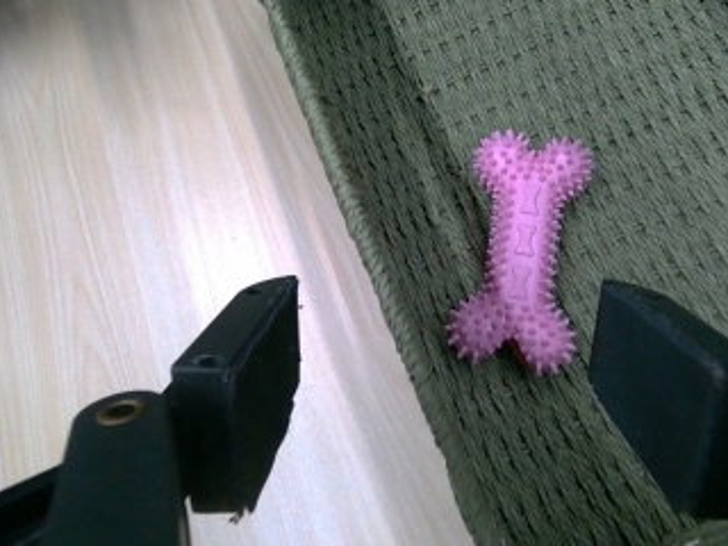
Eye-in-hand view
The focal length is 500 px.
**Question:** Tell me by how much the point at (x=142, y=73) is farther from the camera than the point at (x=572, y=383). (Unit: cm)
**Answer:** 11.2

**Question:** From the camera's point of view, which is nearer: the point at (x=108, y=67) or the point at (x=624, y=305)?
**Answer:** point at (x=624, y=305)

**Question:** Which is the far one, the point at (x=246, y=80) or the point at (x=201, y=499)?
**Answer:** point at (x=246, y=80)

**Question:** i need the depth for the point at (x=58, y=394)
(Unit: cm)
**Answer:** 29.5

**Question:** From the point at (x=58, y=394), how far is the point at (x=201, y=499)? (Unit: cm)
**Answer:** 27.1

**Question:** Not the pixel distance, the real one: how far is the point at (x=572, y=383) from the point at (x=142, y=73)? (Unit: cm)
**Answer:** 33.4

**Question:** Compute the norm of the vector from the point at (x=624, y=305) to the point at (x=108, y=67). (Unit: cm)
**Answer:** 37.8

